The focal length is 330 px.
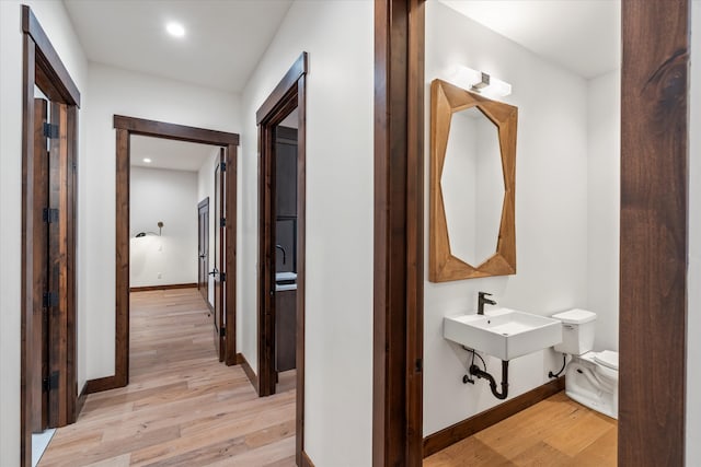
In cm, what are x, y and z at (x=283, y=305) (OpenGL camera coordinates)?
(-62, -67, -308)

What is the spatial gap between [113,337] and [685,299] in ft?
11.3

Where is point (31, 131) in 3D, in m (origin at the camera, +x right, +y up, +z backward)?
(-1.42, 0.45, -1.48)

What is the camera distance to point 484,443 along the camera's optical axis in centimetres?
204

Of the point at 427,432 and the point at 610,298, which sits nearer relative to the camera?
the point at 427,432

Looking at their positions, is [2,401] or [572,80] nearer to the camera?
[2,401]

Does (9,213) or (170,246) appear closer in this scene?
(9,213)

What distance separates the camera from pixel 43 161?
2109 mm

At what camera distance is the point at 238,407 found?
8.14 feet

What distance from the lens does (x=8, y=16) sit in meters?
1.30

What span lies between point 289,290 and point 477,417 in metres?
1.79

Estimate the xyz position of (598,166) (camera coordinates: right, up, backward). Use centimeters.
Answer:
(206, 56, -277)

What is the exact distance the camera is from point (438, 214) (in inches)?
76.0

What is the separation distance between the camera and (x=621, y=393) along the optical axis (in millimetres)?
530

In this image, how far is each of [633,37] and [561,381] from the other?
2.86 metres

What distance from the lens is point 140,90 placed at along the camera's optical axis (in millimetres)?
2854

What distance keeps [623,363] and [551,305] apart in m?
2.37

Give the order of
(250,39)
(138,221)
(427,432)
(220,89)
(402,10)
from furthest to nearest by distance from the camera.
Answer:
(138,221) → (220,89) → (250,39) → (427,432) → (402,10)

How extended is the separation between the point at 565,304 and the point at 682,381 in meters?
2.59

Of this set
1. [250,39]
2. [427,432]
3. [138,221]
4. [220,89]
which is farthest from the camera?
[138,221]

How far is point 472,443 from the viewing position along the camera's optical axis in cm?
203

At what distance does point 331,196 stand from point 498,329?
139cm

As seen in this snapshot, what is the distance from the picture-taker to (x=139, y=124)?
2814 mm
